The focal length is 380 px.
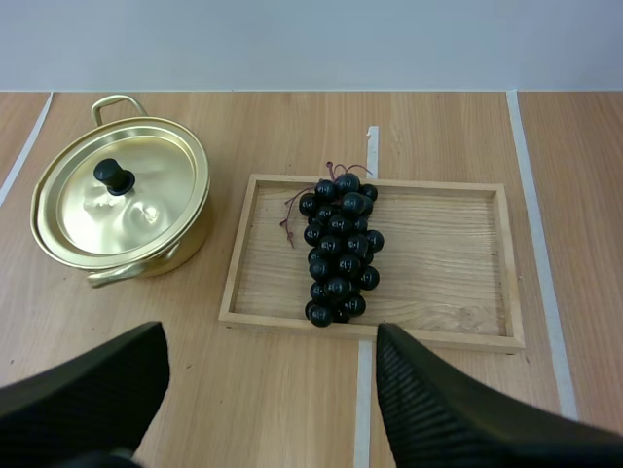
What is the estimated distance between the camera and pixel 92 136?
1.270ft

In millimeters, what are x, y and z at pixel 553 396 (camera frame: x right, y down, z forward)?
(196, 131, 308)

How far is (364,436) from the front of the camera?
0.309 metres

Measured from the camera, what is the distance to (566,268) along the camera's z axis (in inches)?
13.91

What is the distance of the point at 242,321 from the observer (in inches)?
13.29

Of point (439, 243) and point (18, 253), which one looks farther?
point (18, 253)

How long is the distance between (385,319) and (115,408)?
0.279 meters

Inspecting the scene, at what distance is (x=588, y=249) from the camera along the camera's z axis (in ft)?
1.180

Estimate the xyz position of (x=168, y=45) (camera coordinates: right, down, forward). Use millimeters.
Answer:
(-172, -226, 444)

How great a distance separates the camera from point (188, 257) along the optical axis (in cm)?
38.6

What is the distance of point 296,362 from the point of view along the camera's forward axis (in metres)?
0.340

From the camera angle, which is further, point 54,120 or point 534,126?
point 54,120

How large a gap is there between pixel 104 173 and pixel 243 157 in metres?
0.162

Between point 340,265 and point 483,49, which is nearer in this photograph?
point 340,265

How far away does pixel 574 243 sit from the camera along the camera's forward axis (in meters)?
0.363

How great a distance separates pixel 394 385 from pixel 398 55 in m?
0.416

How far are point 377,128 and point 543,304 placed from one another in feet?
0.842

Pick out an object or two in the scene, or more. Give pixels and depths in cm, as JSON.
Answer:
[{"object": "tray", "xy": [448, 253], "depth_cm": 36.3}, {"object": "grapes", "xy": [338, 249], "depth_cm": 32.2}]
